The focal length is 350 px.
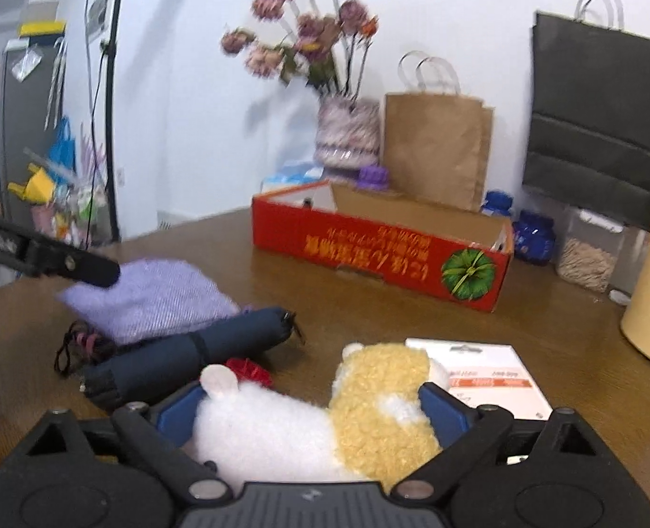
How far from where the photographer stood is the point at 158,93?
113.8 cm

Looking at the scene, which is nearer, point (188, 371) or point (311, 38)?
point (188, 371)

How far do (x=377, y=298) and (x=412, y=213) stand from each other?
267 mm

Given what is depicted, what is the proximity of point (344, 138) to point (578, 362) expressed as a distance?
0.540 meters

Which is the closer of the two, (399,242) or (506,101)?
(399,242)

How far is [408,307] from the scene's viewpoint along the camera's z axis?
0.351 meters

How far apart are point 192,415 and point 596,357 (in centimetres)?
37.6

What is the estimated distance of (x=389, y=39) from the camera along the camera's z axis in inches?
25.19

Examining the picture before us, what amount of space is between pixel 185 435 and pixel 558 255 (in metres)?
0.609

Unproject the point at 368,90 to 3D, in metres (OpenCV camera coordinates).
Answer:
(0.098, -0.384, 0.708)

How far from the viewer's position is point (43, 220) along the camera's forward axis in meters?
1.665

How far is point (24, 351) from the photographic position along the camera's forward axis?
219 mm

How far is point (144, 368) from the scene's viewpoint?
0.521ft

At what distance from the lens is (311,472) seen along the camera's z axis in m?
0.093

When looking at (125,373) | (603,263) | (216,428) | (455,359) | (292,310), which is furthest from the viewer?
(603,263)

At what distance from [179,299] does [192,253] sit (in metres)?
0.222

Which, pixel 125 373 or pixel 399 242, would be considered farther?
pixel 399 242

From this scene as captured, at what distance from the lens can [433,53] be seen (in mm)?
601

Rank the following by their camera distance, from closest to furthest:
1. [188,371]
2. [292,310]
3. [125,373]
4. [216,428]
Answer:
1. [216,428]
2. [125,373]
3. [188,371]
4. [292,310]

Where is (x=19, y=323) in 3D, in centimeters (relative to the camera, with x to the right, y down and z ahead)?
(-31.1, 5.0, 25.5)

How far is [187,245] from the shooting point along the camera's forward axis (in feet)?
1.577

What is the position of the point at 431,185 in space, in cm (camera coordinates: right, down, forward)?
(19.2, -14.5, 61.2)

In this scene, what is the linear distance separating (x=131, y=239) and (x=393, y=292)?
40.8 cm
